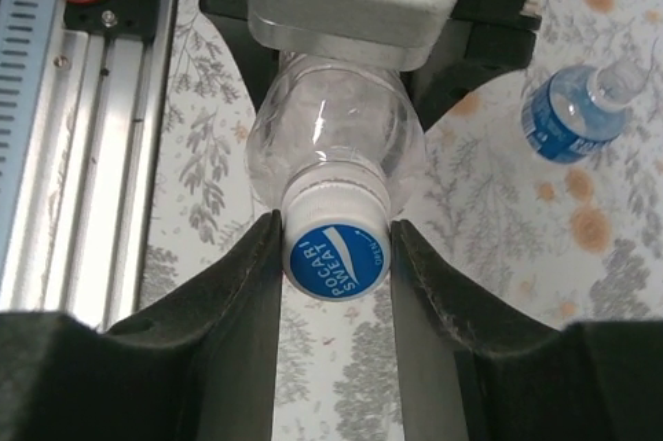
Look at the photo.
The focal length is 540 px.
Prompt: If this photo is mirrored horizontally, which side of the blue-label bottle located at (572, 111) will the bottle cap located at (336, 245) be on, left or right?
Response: Right.

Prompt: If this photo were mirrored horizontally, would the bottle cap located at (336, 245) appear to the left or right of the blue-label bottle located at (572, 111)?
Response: Right.

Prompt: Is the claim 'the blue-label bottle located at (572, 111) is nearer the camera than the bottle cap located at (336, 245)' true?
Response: No.

